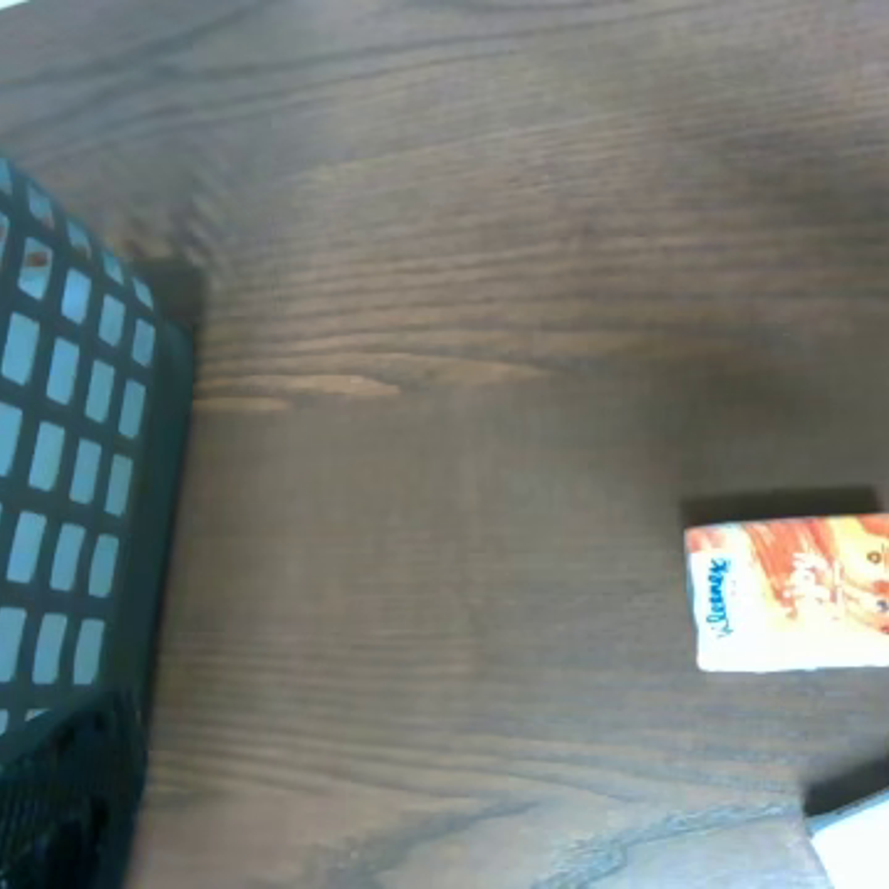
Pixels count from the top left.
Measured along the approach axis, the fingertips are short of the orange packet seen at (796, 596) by 0.16 m.
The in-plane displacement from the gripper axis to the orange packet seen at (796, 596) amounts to 0.10 m right and 0.10 m down.
